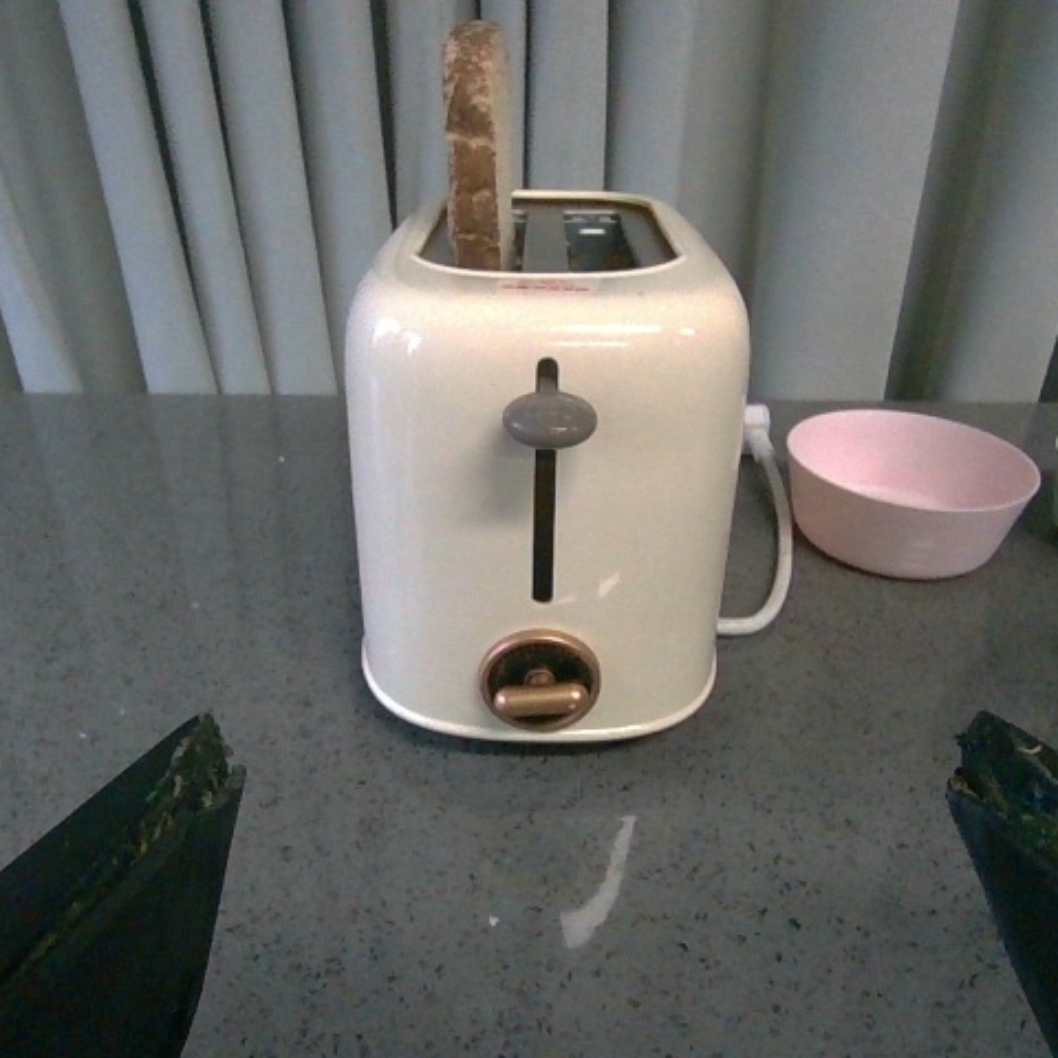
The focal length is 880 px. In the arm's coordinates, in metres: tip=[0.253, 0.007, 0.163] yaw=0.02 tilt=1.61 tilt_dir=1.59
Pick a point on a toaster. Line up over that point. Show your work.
Toaster: pixel (547, 408)
Going straight down, the gripper lands: below the picture
Gap right in the picture ≈ 0.005 m
Gap up in the picture ≈ 0.142 m
Picture right, in the arm's axes = (cos(yaw), sin(yaw)) = (cos(0.02), sin(0.02)) = (1.000, 0.020)
Picture up, in the arm's axes = (-sin(yaw), cos(yaw)) = (-0.020, 1.000)
Move = gap right × picture right + gap up × picture up = 0.005 × (1.000, 0.020) + 0.142 × (-0.020, 1.000) = (0.002, 0.142) m
Target = tip + move = (0.253, 0.007) + (0.002, 0.142) = (0.255, 0.149) m
Distance to move = √(0.002² + 0.142²) = 0.142 m
Lined up already (within 0.02 m)? 0.142 ≥ 0.02, so no
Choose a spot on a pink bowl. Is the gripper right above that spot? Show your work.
Pink bowl: pixel (937, 523)
Going straight down, the gripper lands: below the picture
Gap right in the picture ≈ 0.190 m
Gap up in the picture ≈ 0.270 m
Picture right, in the arm's axes = (cos(yaw), sin(yaw)) = (cos(0.02), sin(0.02)) = (1.000, 0.020)
Picture up, in the arm's axes = (-sin(yaw), cos(yaw)) = (-0.020, 1.000)
Move = gap right × picture right + gap up × picture up = 0.190 × (1.000, 0.020) + 0.270 × (-0.020, 1.000) = (0.185, 0.274) m
Target = tip + move = (0.253, 0.007) + (0.185, 0.274) = (0.438, 0.281) m
Distance to move = √(0.185² + 0.274²) = 0.331 m
Lined up (within 0.02 m)? 0.331 ≥ 0.02, so no
